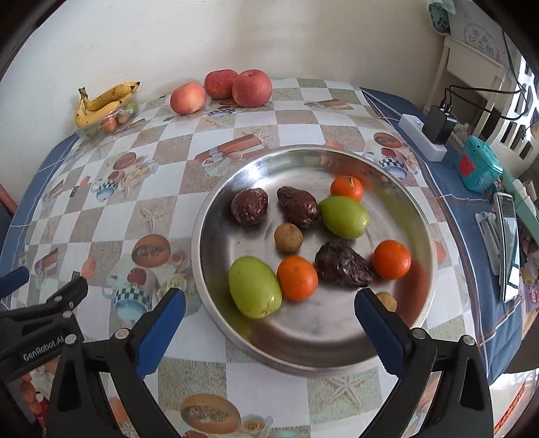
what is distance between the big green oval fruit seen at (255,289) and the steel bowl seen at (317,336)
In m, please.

The distance is about 0.070 m.

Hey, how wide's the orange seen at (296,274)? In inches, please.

Best guess: 1.1 in.

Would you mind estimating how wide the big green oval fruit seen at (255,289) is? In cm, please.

About 3.8 cm.

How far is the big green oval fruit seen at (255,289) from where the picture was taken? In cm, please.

The depth is 14.8 cm.

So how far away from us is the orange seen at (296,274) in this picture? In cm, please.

The camera is 15.3 cm from the orange seen at (296,274).

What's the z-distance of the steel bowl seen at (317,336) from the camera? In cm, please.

15.7 cm.

